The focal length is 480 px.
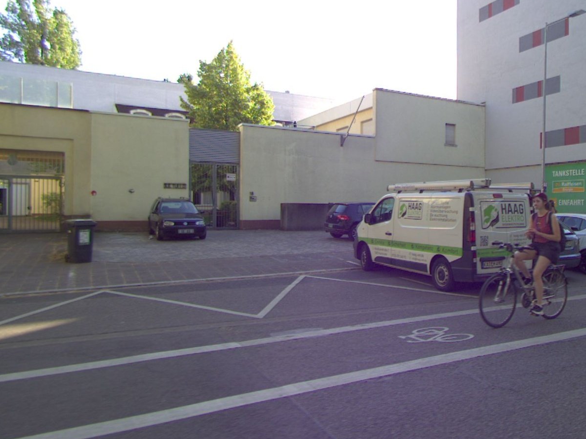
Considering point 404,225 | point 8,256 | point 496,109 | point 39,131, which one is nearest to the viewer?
point 404,225

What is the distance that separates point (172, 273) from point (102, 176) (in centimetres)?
1191

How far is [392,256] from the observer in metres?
10.8

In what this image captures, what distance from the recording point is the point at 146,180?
2246 cm

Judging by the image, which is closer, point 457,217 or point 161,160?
point 457,217

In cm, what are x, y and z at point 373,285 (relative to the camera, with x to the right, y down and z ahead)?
(165, 129, 967)

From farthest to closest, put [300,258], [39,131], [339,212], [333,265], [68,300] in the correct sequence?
[39,131], [339,212], [300,258], [333,265], [68,300]

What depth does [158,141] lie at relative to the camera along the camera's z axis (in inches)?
888

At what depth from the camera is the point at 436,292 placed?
8860 millimetres

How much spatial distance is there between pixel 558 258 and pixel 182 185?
740 inches

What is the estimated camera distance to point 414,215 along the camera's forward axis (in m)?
10.0

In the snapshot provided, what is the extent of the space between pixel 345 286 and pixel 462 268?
2.34 metres

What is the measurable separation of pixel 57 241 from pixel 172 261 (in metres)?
7.04

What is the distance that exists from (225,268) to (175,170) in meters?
11.7

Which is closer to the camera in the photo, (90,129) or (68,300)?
(68,300)

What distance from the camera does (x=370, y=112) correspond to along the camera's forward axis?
26.4 metres

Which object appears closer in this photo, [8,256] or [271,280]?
[271,280]

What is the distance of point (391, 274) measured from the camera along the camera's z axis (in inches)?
433

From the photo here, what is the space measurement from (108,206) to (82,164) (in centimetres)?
193

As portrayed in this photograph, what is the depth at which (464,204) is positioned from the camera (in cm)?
865

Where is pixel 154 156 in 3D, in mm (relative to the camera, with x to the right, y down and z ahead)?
(-6032, -2714, 22544)

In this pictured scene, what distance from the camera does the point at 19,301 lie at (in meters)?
9.16

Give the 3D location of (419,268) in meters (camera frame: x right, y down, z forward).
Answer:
(2.67, 1.00, 9.96)
